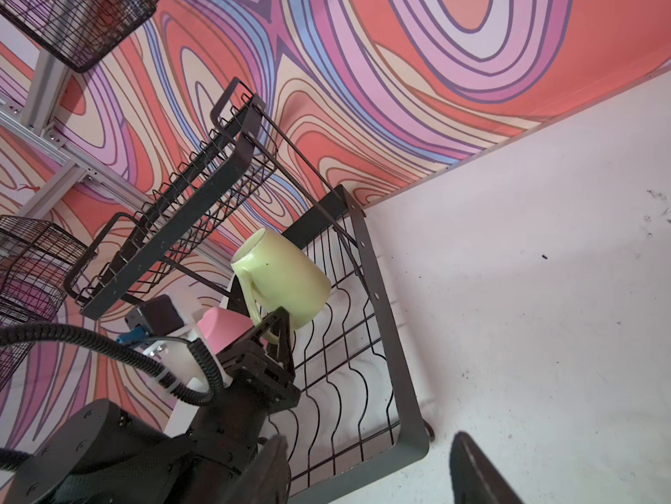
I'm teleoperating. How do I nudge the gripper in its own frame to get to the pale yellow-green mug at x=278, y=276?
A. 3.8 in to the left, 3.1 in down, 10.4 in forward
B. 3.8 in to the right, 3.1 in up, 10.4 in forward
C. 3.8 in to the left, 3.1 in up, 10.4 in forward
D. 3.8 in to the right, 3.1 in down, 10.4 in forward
A

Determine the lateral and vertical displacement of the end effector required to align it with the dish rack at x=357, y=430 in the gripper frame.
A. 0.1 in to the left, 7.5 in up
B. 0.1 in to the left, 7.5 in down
B

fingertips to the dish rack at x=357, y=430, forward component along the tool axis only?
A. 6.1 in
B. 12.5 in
A

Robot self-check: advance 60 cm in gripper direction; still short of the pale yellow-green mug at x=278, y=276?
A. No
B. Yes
A

